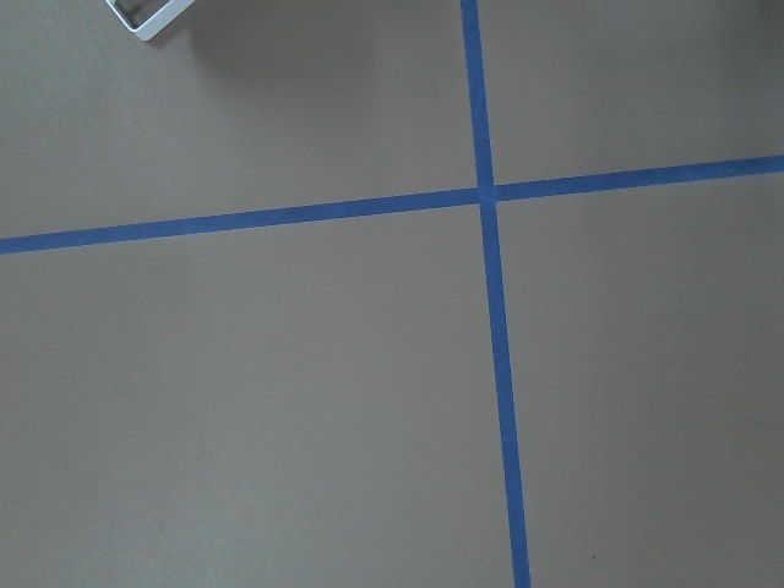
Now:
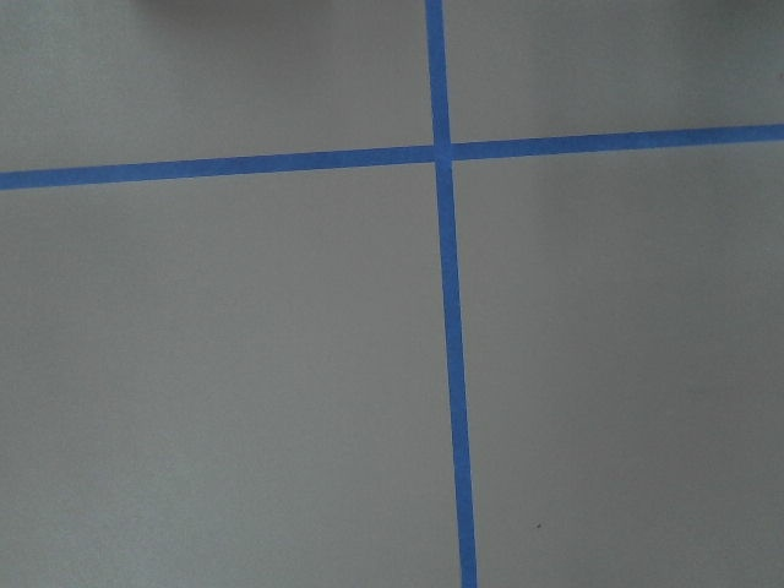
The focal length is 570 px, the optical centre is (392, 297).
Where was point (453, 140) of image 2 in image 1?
[497, 182]
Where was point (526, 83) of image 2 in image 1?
[566, 124]
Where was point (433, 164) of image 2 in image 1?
[477, 206]
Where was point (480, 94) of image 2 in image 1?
[522, 137]
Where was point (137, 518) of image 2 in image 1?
[209, 544]
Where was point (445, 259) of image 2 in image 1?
[492, 296]
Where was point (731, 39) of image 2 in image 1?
[776, 68]
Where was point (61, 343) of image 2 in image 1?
[140, 382]
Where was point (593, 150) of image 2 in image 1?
[636, 185]
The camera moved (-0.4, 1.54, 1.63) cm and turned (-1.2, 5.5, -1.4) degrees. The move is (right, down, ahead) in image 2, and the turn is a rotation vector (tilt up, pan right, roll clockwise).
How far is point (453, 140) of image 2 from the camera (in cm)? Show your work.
Match in image 1: (497, 182)
Lens distortion: small
With the camera's turn undone = (497, 182) rotated by (1.2, -5.5, 1.4) degrees = (444, 173)
Shift in y = 173 - 140 = 33 px
Pixels from centre = 173 - 297 = -124 px
Depth = (focal length * move down - pixels from centre * move ahead) / shift = (570 * 1.54 - (-124) * 1.63) / 33 = (877.8 - (-202.12)) / 33 = 1079.92 / 33 = 32.7 cm
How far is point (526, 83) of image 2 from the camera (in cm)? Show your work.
Match in image 1: (566, 124)
Lens distortion: small
With the camera's turn undone = (566, 124) rotated by (1.2, -5.5, 1.4) degrees = (513, 119)
Shift in y = 119 - 83 = 36 px
Pixels from centre = 119 - 297 = -178 px
Depth = (focal length * move down - pixels from centre * move ahead) / shift = (570 * 1.54 - (-178) * 1.63) / 36 = (877.8 - (-290.14)) / 36 = 1167.94 / 36 = 32.4 cm
